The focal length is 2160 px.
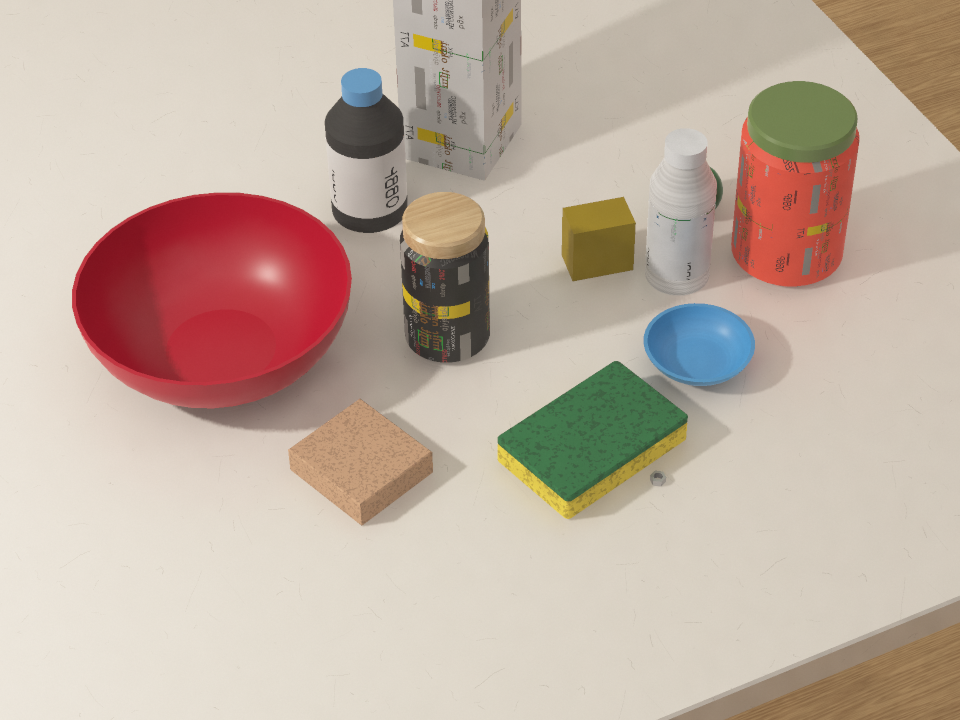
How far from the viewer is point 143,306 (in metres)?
1.586

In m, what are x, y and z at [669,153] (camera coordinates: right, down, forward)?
(0.134, -0.146, 1.530)

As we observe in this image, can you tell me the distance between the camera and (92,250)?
1.552 metres

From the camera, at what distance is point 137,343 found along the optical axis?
1.566m

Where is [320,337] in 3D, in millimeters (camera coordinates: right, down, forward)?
(-110, -15, 1487)

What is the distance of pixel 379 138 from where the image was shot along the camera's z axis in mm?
1600

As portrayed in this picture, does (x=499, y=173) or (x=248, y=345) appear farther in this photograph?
(x=499, y=173)

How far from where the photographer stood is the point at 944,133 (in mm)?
3040

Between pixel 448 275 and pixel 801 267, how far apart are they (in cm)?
27.6

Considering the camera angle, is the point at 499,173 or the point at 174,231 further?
the point at 499,173

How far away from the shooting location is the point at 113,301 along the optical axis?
156.9cm

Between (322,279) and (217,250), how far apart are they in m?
0.090

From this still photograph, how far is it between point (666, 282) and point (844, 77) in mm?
303

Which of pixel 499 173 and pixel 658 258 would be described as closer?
pixel 658 258

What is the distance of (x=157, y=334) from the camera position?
157.8cm

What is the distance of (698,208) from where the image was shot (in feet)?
5.081

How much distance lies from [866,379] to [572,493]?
250 mm

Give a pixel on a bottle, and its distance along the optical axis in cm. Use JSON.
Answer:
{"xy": [681, 216], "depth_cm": 155.2}

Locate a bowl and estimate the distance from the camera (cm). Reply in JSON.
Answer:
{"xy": [699, 344], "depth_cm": 156.6}
